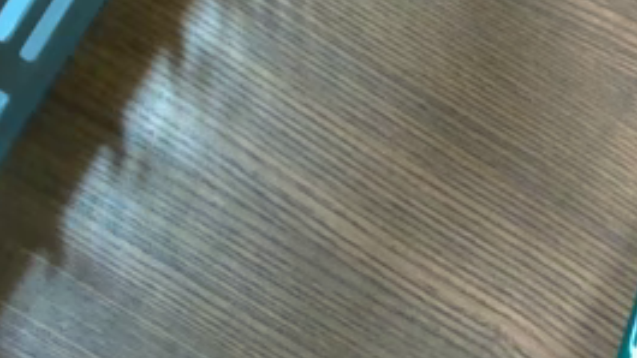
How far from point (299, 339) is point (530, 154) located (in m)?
0.093

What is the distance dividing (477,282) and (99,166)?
12.5 centimetres

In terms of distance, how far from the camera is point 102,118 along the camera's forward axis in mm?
259

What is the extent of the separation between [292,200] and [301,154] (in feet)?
0.049

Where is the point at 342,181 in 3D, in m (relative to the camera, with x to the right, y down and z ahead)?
(0.008, 0.000, 0.253)

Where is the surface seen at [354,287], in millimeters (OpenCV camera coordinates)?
(12, 33, 248)

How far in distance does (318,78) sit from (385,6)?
3.4cm

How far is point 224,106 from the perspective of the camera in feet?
0.846

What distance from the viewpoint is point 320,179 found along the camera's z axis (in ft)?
0.830

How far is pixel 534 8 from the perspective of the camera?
0.257m

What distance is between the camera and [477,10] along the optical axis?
25.8 centimetres

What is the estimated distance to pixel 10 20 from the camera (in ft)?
0.617

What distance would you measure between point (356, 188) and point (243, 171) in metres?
0.037

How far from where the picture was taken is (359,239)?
0.820 ft

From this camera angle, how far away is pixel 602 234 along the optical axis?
24.6 centimetres

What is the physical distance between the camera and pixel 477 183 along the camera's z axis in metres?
0.250

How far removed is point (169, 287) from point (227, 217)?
2.7 centimetres

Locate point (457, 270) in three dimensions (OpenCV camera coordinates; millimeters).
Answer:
(44, 28, 247)
